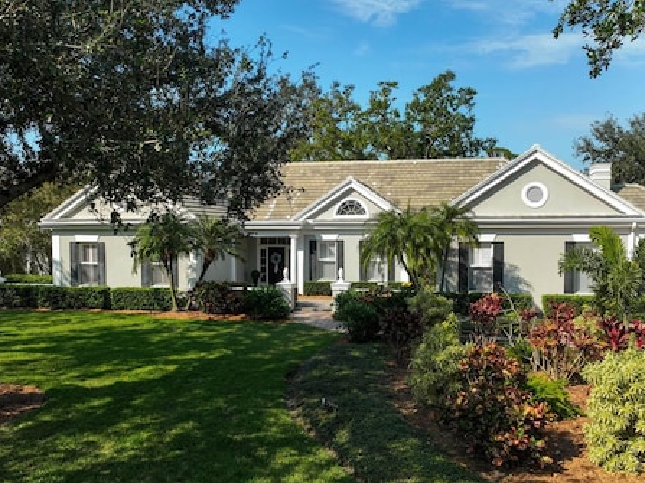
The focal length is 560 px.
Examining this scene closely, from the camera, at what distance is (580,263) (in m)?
11.8

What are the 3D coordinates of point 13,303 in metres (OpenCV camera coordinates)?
(-11.57, 2.34, 20.85)

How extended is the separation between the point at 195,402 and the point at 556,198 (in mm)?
16138

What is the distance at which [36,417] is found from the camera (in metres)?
7.55

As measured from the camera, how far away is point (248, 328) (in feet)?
51.1

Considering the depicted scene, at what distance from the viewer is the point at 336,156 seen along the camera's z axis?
44.2m

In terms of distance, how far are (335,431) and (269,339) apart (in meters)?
6.96

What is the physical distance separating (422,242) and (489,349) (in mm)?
8965

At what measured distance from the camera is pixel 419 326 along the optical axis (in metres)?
11.0

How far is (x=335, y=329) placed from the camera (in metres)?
15.2

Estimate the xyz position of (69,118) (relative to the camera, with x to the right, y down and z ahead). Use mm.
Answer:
(-2781, -1345, 6214)

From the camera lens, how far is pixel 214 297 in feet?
60.2

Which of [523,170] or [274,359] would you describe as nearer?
[274,359]

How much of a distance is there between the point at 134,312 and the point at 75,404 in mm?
11666

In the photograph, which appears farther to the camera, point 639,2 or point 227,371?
point 227,371

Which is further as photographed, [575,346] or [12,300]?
[12,300]

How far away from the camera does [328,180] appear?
27047mm

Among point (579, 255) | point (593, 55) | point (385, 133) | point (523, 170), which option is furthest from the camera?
point (385, 133)

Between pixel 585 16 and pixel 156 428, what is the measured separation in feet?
26.6

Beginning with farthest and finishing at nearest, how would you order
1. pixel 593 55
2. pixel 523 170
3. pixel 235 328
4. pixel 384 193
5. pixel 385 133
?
pixel 385 133
pixel 384 193
pixel 523 170
pixel 235 328
pixel 593 55

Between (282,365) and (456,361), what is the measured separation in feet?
14.9

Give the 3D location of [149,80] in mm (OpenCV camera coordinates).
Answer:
(-2221, -2068, 7254)

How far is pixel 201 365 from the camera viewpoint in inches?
424
